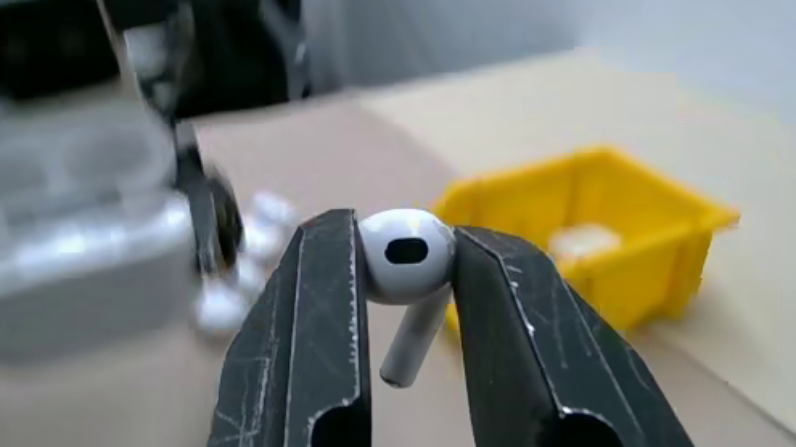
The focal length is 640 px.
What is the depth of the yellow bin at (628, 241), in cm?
37.3
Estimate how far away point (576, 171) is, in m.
0.430
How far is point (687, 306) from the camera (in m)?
0.393
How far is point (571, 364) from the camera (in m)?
0.063
